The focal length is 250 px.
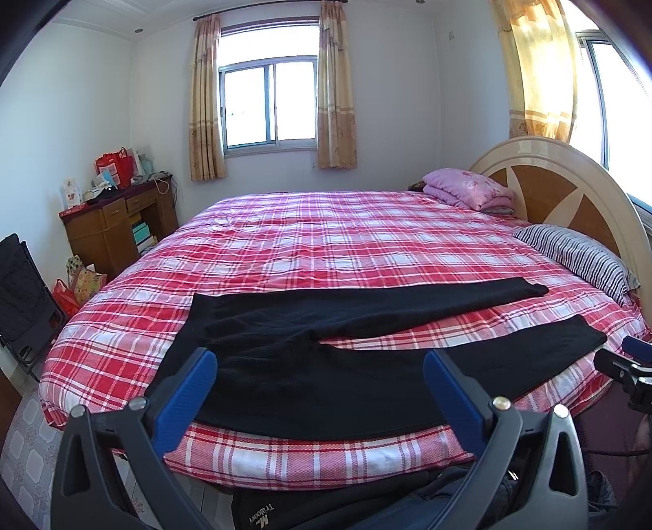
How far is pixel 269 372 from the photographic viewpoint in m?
0.341

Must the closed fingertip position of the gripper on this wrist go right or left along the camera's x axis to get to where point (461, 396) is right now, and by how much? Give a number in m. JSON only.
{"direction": "right", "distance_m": 0.054}

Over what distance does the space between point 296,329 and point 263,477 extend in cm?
24.5

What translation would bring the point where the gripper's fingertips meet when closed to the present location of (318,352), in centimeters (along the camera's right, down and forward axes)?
(0.1, 7.9, 24.5)

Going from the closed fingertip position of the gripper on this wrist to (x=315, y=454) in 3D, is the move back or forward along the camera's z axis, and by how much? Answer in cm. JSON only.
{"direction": "forward", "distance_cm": 12.0}

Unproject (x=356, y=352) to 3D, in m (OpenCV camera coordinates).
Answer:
(0.059, 0.116, 0.375)

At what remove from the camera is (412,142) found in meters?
2.106

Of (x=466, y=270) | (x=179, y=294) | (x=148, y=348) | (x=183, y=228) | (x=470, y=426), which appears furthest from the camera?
(x=183, y=228)

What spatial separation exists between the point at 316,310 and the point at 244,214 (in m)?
0.828

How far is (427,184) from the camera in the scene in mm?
1566

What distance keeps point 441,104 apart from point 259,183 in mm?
2074

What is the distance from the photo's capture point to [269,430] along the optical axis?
0.268 meters

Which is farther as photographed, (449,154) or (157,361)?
(449,154)

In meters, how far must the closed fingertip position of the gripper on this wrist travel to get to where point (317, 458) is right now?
0.216

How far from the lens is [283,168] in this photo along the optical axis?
2.257 metres

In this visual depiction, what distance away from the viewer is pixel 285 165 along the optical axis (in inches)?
88.23

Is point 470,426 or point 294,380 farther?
point 294,380

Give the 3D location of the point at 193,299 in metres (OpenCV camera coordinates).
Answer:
(-0.256, 0.042, 0.467)

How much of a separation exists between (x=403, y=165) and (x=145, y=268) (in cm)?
238.0

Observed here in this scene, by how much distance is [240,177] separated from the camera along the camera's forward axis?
227.6cm

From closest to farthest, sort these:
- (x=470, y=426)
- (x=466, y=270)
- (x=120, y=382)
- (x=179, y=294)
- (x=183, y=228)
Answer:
(x=470, y=426), (x=120, y=382), (x=179, y=294), (x=466, y=270), (x=183, y=228)

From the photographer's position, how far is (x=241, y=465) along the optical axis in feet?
0.753

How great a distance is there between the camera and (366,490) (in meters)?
0.214

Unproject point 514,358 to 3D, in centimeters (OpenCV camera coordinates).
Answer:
(33.1, 13.5, 31.0)

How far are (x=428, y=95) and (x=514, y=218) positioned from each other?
1.678 meters

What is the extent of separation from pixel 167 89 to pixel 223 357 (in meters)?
2.912

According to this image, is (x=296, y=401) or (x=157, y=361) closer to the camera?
(x=296, y=401)
